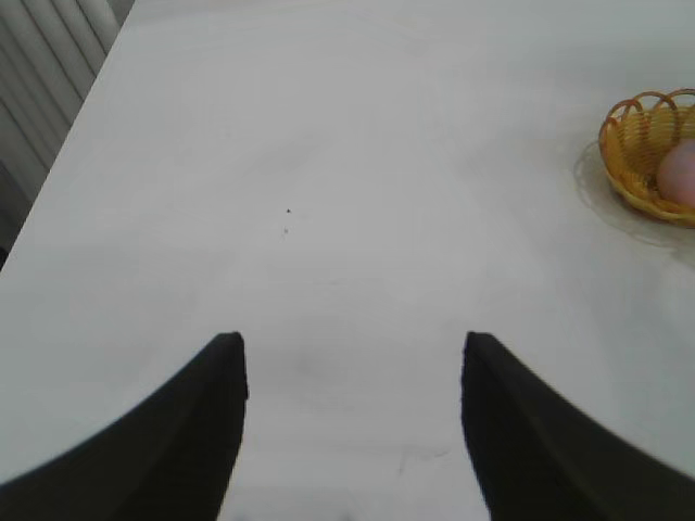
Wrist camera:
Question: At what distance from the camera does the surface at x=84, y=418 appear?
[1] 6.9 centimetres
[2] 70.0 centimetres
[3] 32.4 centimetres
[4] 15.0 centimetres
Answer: 3

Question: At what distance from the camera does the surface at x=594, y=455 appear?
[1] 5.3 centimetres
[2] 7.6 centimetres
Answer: 2

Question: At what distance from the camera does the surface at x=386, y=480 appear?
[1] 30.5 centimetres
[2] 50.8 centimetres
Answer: 1

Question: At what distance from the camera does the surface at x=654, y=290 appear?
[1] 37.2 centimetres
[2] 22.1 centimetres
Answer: 1

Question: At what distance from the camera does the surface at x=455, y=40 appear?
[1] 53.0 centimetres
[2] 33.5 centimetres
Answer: 1

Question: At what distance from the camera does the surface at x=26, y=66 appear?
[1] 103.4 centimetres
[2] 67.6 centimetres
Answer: 2

